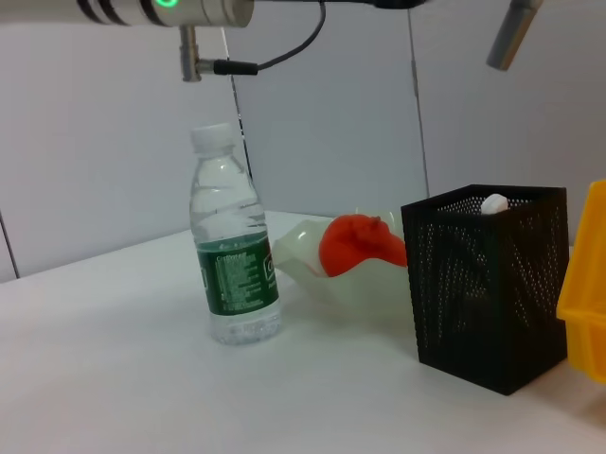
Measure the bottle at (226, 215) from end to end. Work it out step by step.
Actual size ≈ 17.4 cm
Edges: (210, 127), (251, 343)
Size in the image = √((251 − 210)² + (343 − 127)²) = 220 px
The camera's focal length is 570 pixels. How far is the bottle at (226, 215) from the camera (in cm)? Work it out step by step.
Depth = focal length × actual size / size in the image = 570 × 17.4 / 220 = 45.1 cm
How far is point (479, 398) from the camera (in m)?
0.339
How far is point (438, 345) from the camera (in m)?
0.372
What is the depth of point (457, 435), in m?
0.309
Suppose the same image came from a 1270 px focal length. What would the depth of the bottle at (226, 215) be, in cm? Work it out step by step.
Depth = focal length × actual size / size in the image = 1270 × 17.4 / 220 = 100.4 cm
